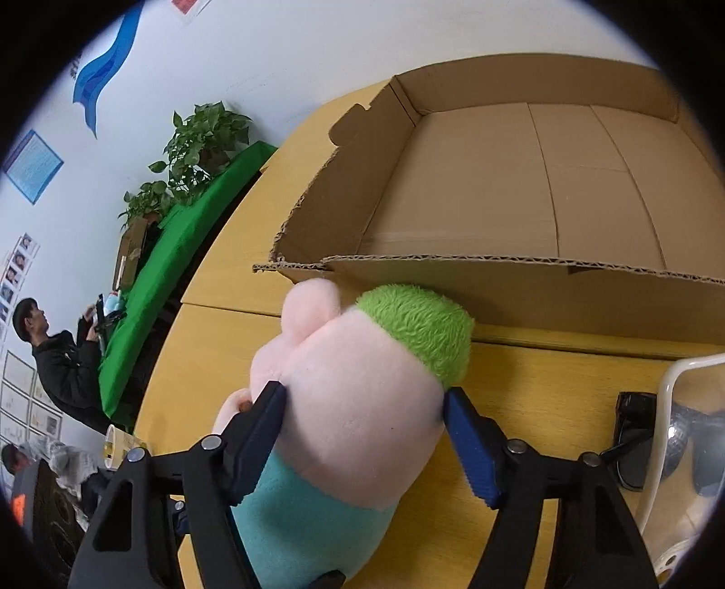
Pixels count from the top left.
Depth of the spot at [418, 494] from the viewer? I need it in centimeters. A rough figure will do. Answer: Looks like 13cm.
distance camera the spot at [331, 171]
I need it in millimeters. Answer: It's roughly 223mm from the lens.
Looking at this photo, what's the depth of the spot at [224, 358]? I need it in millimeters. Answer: Close to 270mm.
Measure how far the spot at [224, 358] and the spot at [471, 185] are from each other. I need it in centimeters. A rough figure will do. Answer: Around 30cm, point to point.
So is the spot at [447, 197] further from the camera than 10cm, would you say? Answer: yes
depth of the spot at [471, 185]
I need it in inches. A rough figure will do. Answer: It's about 9in away.
